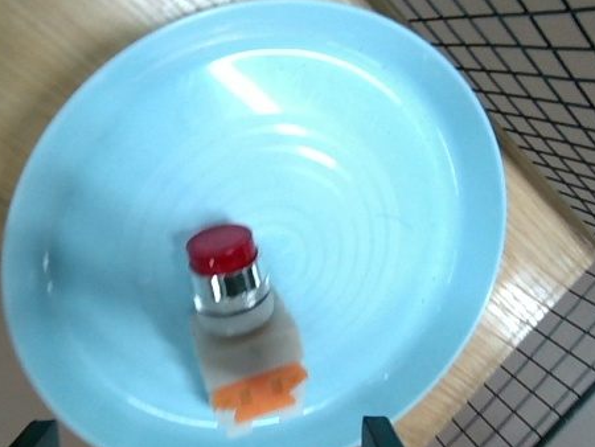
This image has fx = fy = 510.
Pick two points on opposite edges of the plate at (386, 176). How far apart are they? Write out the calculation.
Actual size ≈ 18.2 cm
Edges: (43, 397), (465, 81)
Apparent size = sqrt((465 - 43)^2 + (397 - 81)^2) = 527 px
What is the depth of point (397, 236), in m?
0.21
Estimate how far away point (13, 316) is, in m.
0.17
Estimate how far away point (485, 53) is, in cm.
16.6
